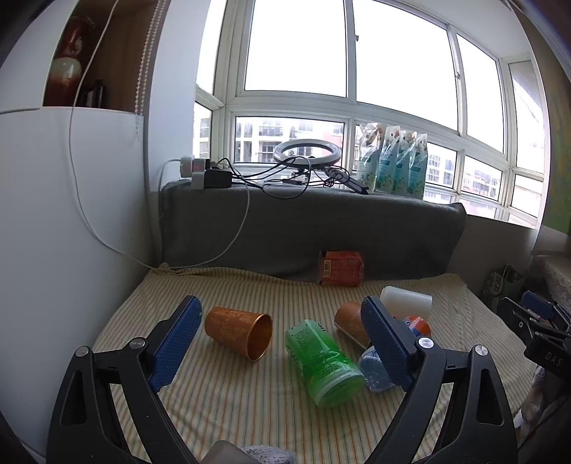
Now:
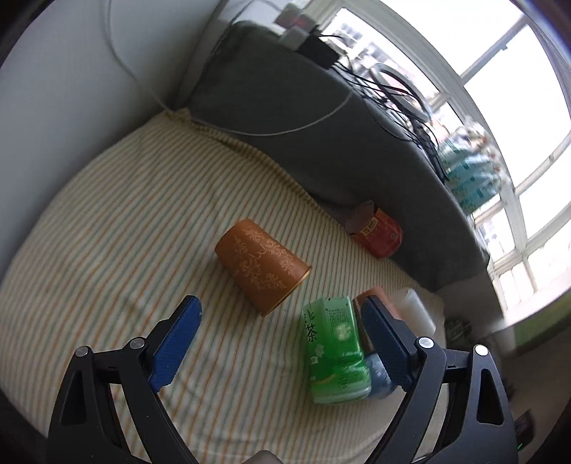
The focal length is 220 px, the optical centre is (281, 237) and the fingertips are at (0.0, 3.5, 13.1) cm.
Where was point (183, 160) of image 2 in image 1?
[174, 295]
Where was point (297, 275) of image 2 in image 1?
[251, 321]
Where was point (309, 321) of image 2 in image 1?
[289, 351]
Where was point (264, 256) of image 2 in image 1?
[229, 320]
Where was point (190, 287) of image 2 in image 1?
[199, 361]
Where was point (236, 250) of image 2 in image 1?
[214, 325]
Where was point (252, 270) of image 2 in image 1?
[226, 331]
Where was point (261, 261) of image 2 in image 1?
[229, 323]
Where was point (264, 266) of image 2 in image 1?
[231, 325]
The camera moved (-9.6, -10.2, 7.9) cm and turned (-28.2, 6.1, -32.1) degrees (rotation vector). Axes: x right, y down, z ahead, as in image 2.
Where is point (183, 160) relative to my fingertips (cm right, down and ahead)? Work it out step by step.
In image 1: (174, 295)
Lens distortion: too large to triangulate
Depth by eye ≈ 27.5 cm
Right of the camera ≈ -13.8 cm
Down from the camera ≈ -10.8 cm
Offset = (right, down, depth) − fingertips = (-13.8, -10.8, 27.5) − (0.0, 3.5, 13.1) = (-13.8, -14.3, 14.4) cm
Between the fingers? no
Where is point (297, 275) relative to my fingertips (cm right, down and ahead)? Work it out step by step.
In image 1: (251, 321)
Lens distortion: small
Corrected for the turn = (251, 321) rotated by (28.2, -6.1, 32.1) degrees = (219, 180)
Shift in y = 180 − 275 = -95 px
Pixels from centre = 180 − 237 = -57 px
Depth = (focal length × move down − pixels from centre × move ahead) / shift = (220 × (-10.2) − (-57) × 7.9) / (-95) = (-2244 − (-450.3)) / (-95) = -1793.7 / (-95) = 18.9 cm
Right of the camera = (x − centre x) × depth / focal length = (297 − 281) × 18.9 / 220 = 1.4 cm
Down from the camera = (y − centre y) × depth / focal length = (275 − 237) × 18.9 / 220 = 3.3 cm
Offset = (right, down, depth) − fingertips = (1.4, 3.3, 18.9) − (0.0, 3.5, 13.1) = (1.4, -0.2, 5.8) cm
Between the fingers? no
